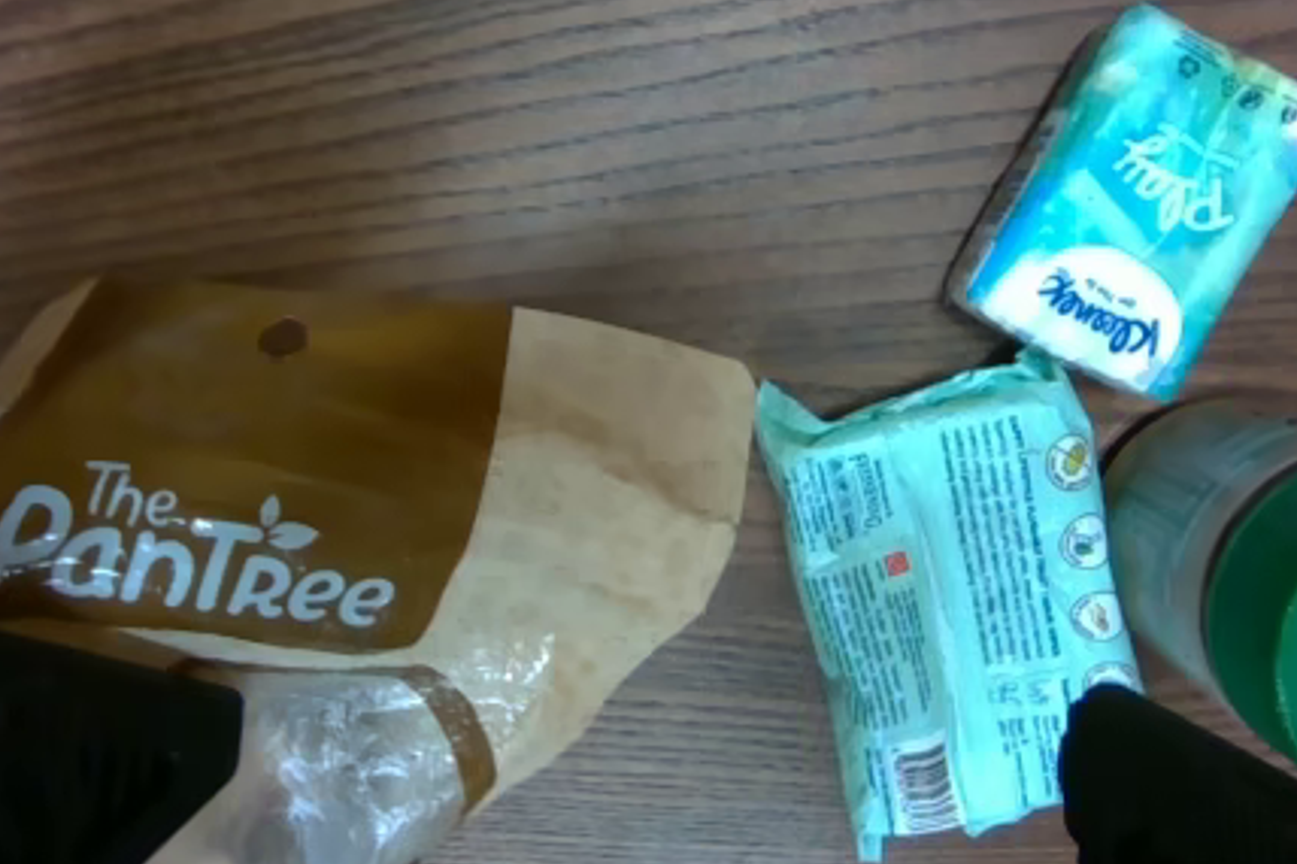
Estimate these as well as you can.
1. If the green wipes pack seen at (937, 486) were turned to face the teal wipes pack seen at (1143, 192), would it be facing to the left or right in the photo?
Right.
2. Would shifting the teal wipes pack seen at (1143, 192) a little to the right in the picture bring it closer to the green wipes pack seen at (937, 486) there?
No.
